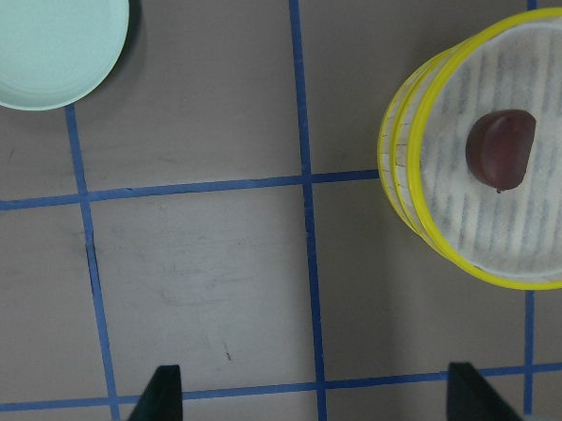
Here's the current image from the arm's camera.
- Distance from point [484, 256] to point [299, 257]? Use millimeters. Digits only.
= 185
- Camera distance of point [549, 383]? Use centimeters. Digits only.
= 50.4
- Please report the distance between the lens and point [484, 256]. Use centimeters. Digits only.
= 39.1
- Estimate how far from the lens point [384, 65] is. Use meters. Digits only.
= 0.453
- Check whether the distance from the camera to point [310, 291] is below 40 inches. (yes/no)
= Yes.
